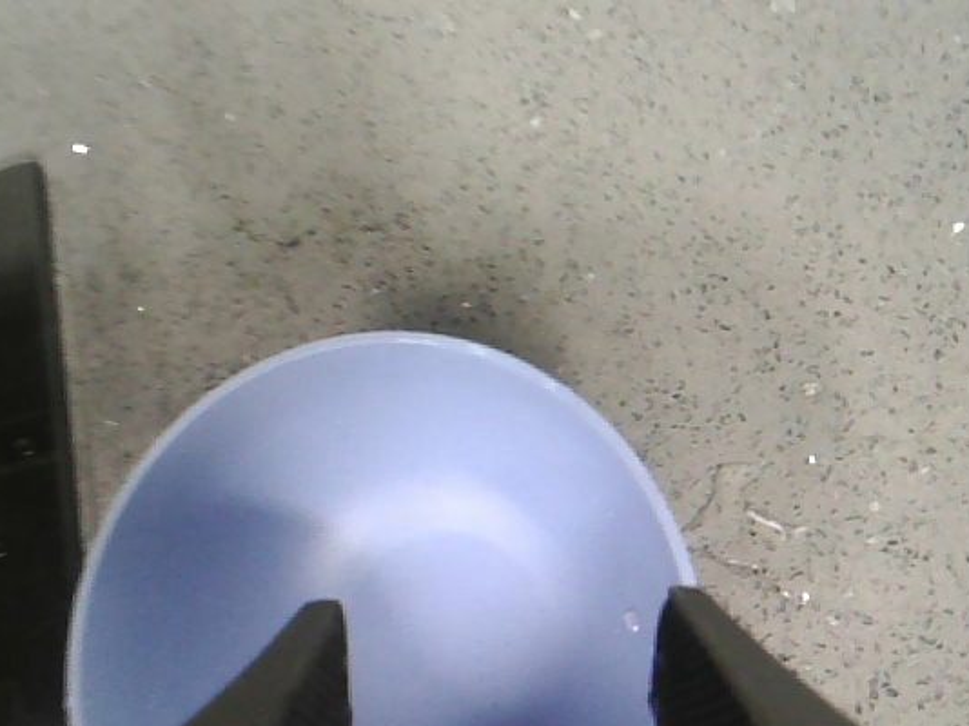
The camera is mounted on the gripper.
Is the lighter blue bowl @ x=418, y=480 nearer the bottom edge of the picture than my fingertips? no
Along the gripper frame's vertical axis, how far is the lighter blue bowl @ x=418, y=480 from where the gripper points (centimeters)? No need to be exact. down 4
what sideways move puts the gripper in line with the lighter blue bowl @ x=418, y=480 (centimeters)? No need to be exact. left 3
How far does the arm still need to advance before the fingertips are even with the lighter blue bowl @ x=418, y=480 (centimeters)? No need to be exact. 15
